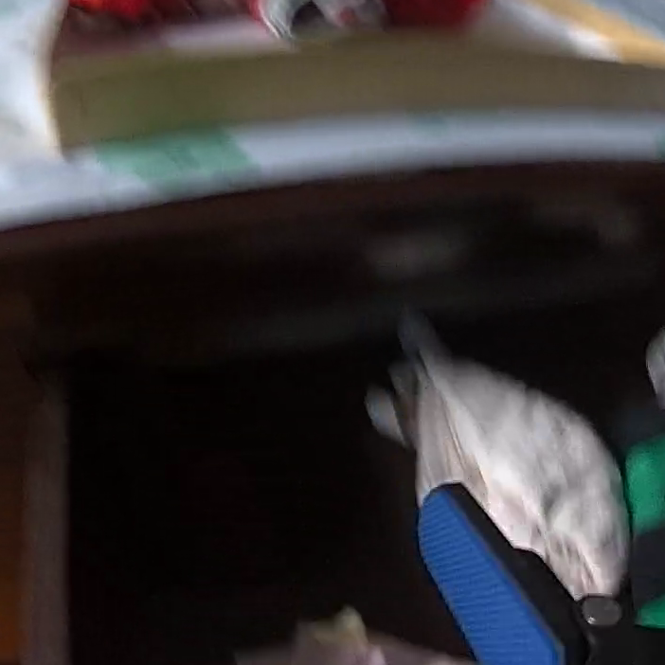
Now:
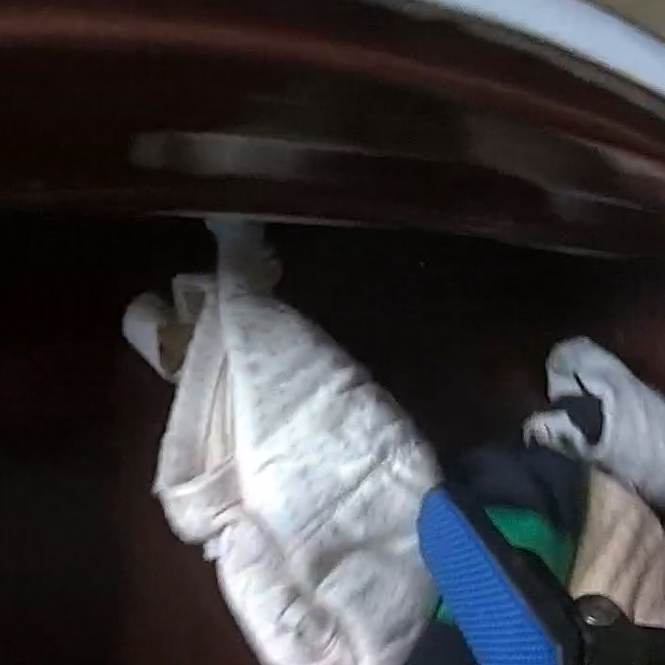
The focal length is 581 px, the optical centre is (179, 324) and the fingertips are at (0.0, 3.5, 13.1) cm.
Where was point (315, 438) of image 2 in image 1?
[516, 430]
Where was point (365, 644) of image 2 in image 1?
[589, 553]
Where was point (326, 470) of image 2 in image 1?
[529, 447]
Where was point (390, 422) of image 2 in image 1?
[558, 409]
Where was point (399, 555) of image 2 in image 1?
[593, 492]
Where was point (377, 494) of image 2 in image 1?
[565, 455]
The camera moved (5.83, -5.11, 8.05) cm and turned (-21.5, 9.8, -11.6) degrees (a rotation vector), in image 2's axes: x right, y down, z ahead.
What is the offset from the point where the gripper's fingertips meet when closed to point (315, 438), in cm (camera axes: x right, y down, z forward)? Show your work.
In image 1: (516, 430)
Lens distortion: too large to triangulate
Depth: about 17.3 cm
Right of the camera: about 4.2 cm
Down from the camera: about 3.5 cm
Offset = (right, down, depth) - fingertips = (4.2, 3.5, 17.3) - (0.0, 3.5, 13.1) = (4.2, 0.0, 4.2) cm
Is that point where the fingertips would close? no
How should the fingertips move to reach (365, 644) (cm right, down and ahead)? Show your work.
In image 1: (589, 553)
Lens distortion: too large to triangulate
Depth: about 15.1 cm
Right of the camera: about 5.7 cm
Down from the camera: about 9.8 cm
Offset = (right, down, depth) - fingertips = (5.7, 9.8, 15.1) - (0.0, 3.5, 13.1) = (5.7, 6.3, 2.0) cm
Is that point where the fingertips would close? no
